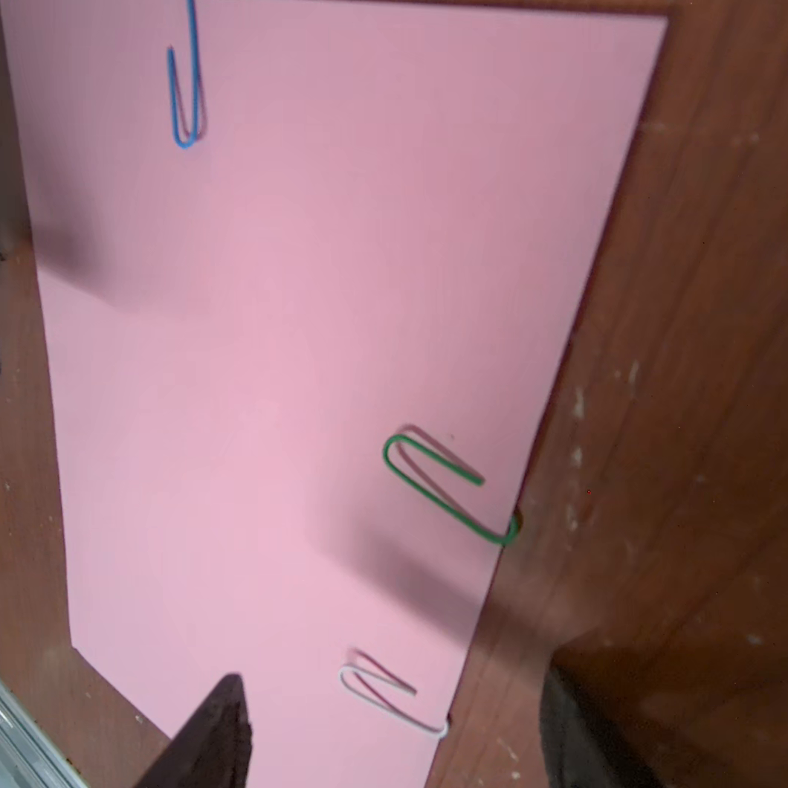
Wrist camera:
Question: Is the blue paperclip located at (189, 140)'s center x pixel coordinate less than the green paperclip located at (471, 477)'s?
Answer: yes

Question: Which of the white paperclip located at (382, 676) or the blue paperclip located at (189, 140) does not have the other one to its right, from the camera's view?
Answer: the white paperclip

